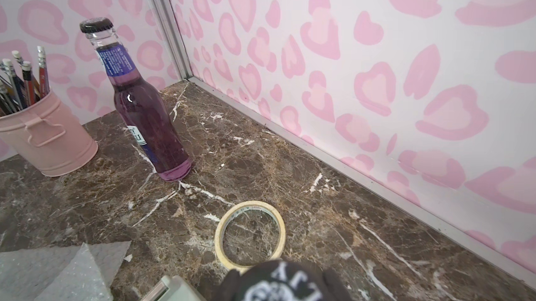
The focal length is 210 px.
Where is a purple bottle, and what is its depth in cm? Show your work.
Pixel: (148, 116)
Endpoints: (116, 109), (153, 87)
Span in pixels = √((153 - 116)² + (109 - 87)²) = 43 px
True span ≈ 5.1 cm
Depth = focal length · true span / span in pixels = 210 · 5.1 / 43 = 24.9 cm
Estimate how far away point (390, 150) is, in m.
0.309
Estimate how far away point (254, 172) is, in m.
0.356
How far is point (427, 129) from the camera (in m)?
0.260
